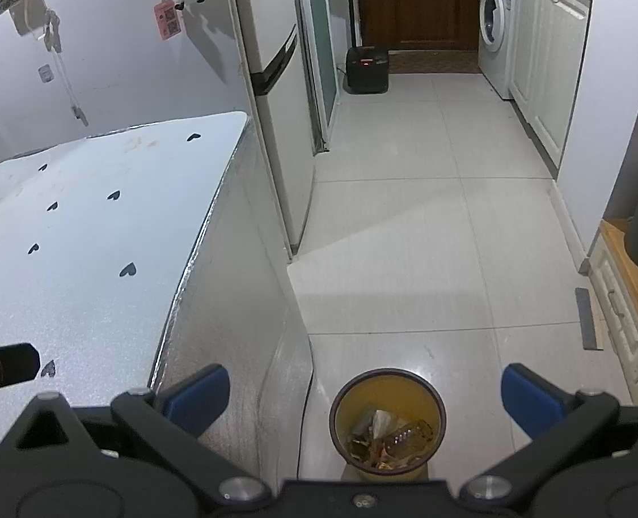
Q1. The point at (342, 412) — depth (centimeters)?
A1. 90.4 centimeters

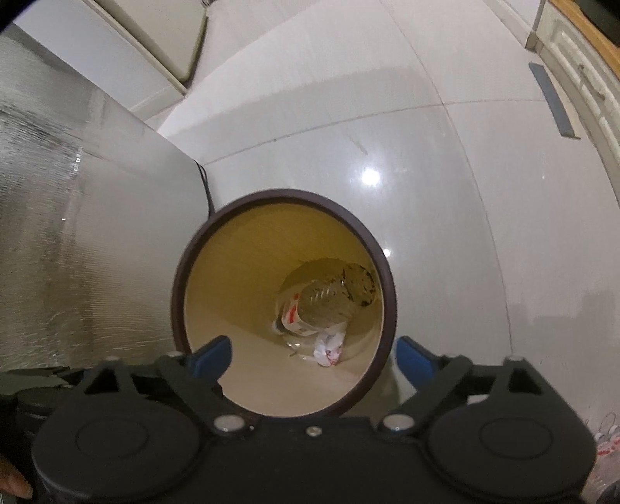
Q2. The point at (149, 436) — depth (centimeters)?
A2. 4.5 centimeters

